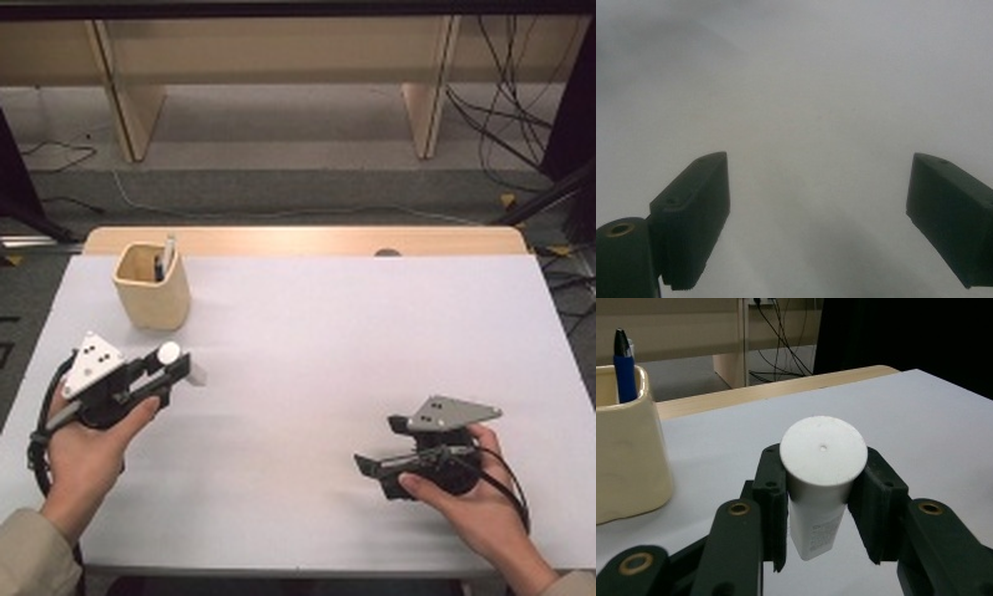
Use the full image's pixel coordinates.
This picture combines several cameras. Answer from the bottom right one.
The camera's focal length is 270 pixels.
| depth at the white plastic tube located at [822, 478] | 8.5 centimetres |
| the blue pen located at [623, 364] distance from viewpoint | 17.9 centimetres |
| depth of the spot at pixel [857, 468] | 8.7 centimetres |
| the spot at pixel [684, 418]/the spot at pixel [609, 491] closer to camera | the spot at pixel [609, 491] |
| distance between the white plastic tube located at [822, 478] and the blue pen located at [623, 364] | 16.8 centimetres |
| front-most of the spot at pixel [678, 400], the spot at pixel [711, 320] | the spot at pixel [678, 400] |
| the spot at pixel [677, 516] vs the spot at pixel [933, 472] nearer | the spot at pixel [677, 516] |
